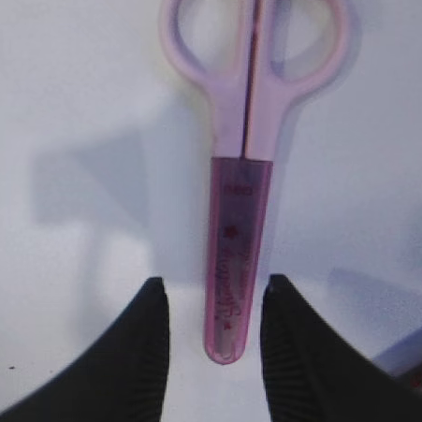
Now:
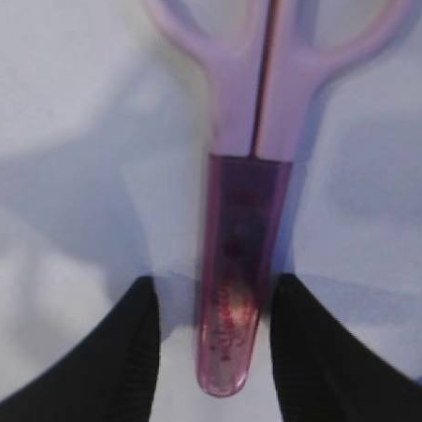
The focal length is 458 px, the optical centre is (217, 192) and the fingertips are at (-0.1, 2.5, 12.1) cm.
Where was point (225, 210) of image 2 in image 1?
[224, 199]
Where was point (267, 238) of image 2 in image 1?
[256, 222]
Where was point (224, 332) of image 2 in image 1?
[225, 303]
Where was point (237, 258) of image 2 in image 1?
[234, 238]
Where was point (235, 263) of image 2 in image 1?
[233, 242]
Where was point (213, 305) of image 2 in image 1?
[216, 279]
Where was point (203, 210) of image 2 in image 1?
[207, 203]
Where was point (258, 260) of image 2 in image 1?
[250, 240]
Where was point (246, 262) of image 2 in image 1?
[241, 241]
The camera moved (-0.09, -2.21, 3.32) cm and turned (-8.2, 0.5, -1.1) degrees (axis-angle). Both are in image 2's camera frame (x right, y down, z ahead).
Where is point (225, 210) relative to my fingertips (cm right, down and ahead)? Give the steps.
Match in image 1: (224, 199)
Lens distortion: small
Without the rotation = (224, 199) rotated by (8.2, -0.5, 1.1) degrees = (221, 133)
Parallax in y = 133 − 210 = -77 px
Pixels from centre = 133 − 192 = -59 px
Depth = (focal length × move down − pixels from centre × move ahead) ÷ parallax = (458 × (-2.21) − (-59) × 3.32) ÷ (-77) = (-1012.18 − (-195.88)) ÷ (-77) = -816.3 ÷ (-77) = 10.6 cm
Right of the camera = (x − centre x) × depth ÷ focal length = (225 − 217) × 10.6 ÷ 458 = 0.2 cm
Down from the camera = (y − centre y) × depth ÷ focal length = (210 − 192) × 10.6 ÷ 458 = 0.4 cm
Offset = (right, down, depth) − fingertips = (0.2, 0.4, 10.6) − (-0.1, 2.5, 12.1) = (0.3, -2.1, -1.5) cm
If I closed now, would that point be between the fingertips? no
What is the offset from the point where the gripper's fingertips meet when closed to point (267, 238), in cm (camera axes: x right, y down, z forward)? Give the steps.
Match in image 1: (256, 222)
Lens distortion: small
Without the rotation = (256, 222) rotated by (8.2, -0.5, 1.1) degrees = (252, 157)
Parallax in y = 157 − 238 = -81 px
Pixels from centre = 157 − 192 = -35 px
Depth = (focal length × move down − pixels from centre × move ahead) ÷ parallax = (458 × (-2.21) − (-35) × 3.32) ÷ (-81) = (-1012.18 − (-116.2)) ÷ (-81) = -895.98 ÷ (-81) = 11.1 cm
Right of the camera = (x − centre x) × depth ÷ focal length = (267 − 217) × 11.1 ÷ 458 = 1.2 cm
Down from the camera = (y − centre y) × depth ÷ focal length = (238 − 192) × 11.1 ÷ 458 = 1.1 cm
Offset = (right, down, depth) − fingertips = (1.2, 1.1, 11.1) − (-0.1, 2.5, 12.1) = (1.3, -1.4, -1.0) cm
If I closed now, would that point be between the fingertips? maybe
